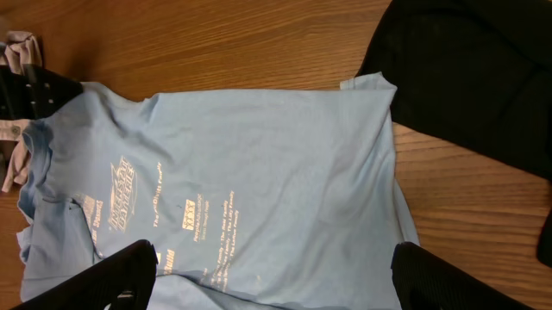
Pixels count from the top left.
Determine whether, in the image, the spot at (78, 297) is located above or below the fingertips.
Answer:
Below.
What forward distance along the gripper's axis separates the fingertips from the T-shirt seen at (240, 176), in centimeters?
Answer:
Around 24.4 cm.
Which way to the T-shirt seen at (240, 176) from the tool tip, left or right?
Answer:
Left.
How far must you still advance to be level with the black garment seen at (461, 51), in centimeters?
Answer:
Around 20.3 cm.
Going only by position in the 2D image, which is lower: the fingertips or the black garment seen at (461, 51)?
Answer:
The fingertips.
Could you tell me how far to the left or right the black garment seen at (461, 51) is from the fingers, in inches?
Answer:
6.8 in to the right.
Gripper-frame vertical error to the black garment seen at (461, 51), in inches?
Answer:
2.0 in up.
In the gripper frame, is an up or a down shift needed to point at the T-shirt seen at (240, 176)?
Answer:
Down.
